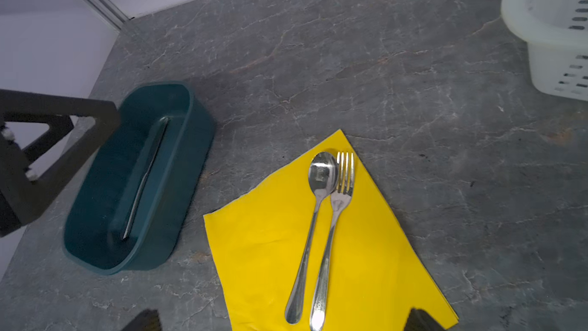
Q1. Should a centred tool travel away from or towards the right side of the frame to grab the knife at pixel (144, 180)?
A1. Away from.

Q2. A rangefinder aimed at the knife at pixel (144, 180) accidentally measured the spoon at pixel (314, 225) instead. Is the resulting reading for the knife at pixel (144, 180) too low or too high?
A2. Too low.

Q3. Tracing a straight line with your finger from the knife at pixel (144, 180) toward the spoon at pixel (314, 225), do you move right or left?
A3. Right.

